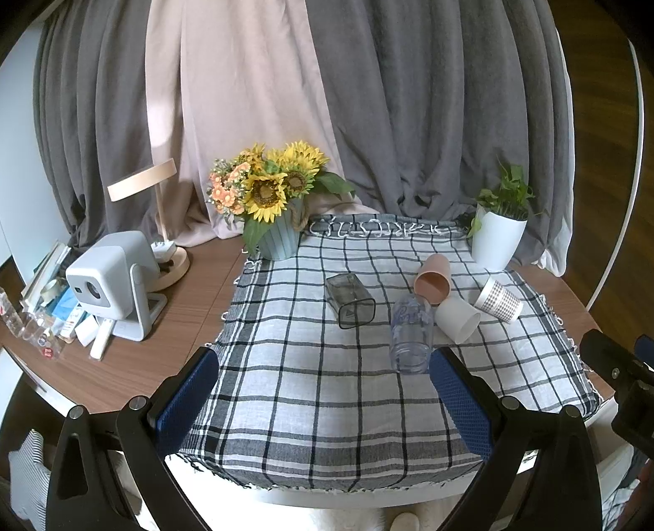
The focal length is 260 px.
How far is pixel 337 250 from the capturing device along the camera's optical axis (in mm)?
651

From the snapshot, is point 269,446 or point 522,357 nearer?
point 269,446

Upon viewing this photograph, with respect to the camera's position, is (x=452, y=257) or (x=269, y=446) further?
(x=452, y=257)

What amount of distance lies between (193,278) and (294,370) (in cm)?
37.2

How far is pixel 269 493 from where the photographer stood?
23.7 cm

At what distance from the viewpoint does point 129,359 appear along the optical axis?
14.20 inches

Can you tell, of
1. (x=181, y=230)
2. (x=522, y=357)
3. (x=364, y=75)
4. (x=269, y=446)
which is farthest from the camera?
(x=181, y=230)

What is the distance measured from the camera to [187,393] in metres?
0.073

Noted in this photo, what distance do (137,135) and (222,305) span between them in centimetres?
61.0

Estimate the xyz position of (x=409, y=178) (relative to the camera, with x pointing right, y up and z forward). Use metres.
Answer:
(0.220, 0.234, 0.636)

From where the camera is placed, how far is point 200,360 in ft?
0.284

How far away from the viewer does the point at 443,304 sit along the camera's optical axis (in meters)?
0.402

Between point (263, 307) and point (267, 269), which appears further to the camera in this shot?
point (267, 269)

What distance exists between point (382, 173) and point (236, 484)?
0.713 meters

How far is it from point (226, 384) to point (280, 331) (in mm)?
133

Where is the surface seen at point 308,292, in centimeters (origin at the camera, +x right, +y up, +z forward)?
(-3.7, -5.4, 51.8)

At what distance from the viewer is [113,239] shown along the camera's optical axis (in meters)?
0.379

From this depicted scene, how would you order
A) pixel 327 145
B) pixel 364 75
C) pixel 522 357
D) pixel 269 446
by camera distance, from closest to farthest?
pixel 269 446, pixel 522 357, pixel 364 75, pixel 327 145

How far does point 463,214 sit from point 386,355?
537mm

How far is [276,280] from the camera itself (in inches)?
21.69

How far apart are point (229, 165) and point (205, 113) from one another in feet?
0.701

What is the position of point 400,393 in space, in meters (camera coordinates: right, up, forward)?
(0.105, -0.181, 0.322)

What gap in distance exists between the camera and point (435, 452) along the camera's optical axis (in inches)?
9.48
